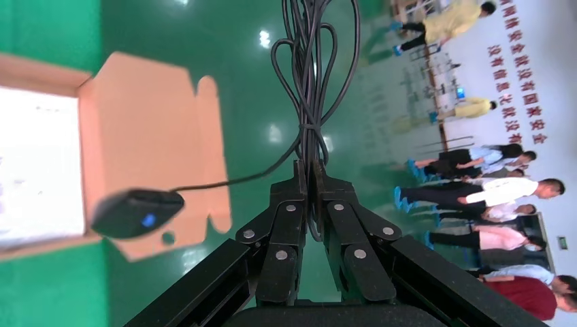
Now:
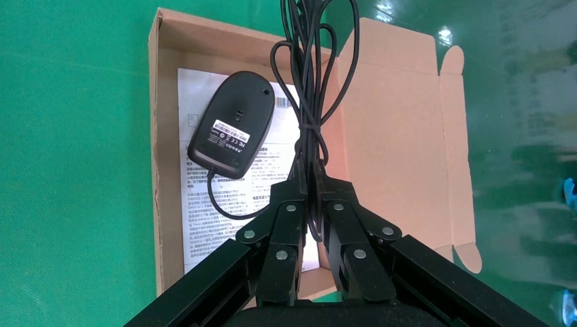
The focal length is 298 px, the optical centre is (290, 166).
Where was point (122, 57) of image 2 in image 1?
out of view
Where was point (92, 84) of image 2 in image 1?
out of view
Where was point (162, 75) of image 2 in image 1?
out of view
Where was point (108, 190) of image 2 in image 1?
out of view
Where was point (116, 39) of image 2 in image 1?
out of view
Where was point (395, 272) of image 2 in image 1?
on the gripper
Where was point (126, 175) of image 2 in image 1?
out of view
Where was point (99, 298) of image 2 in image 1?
out of view
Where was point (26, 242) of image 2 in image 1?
out of view
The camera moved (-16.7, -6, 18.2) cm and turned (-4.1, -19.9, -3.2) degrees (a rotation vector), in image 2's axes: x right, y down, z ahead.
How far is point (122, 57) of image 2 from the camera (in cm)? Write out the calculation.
Same point in image 1: out of view, so can't triangulate
Depth ~ 25.0 cm
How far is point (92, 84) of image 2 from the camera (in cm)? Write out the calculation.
Same point in image 1: out of view, so can't triangulate
Depth ~ 23.7 cm
